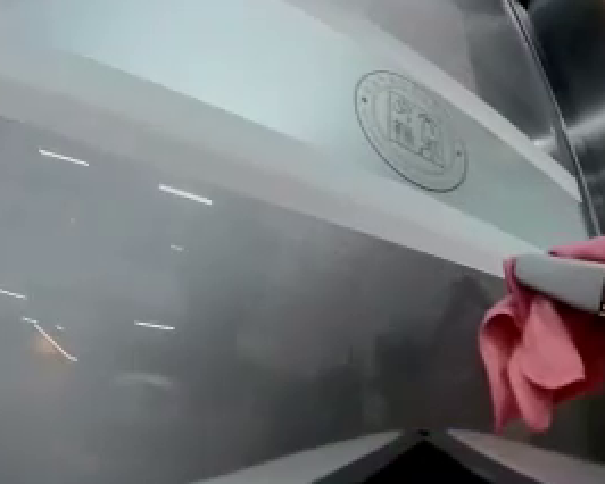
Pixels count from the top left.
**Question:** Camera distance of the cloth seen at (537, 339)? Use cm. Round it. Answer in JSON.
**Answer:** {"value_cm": 18}

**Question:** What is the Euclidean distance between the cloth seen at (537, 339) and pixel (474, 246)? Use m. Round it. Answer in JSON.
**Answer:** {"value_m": 0.10}

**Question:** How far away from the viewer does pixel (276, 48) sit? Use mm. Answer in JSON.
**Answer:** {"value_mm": 243}

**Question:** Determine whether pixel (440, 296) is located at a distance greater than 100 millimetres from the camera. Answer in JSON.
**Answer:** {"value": true}

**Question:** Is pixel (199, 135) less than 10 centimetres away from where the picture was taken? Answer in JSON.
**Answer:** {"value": false}

